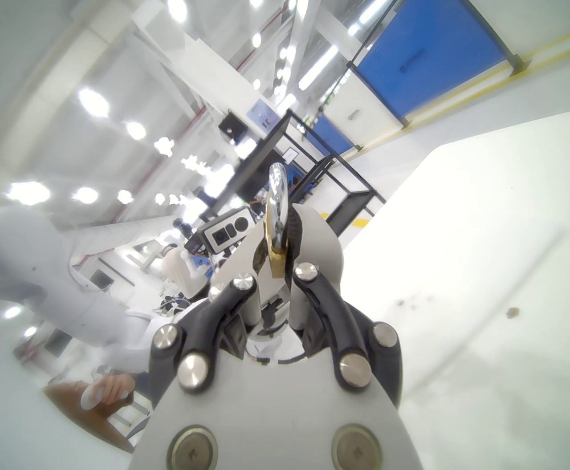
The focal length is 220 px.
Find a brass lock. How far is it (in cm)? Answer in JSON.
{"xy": [275, 261], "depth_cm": 11.3}
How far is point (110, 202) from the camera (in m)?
4.43
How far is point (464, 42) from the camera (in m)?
1.66
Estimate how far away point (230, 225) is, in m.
0.25
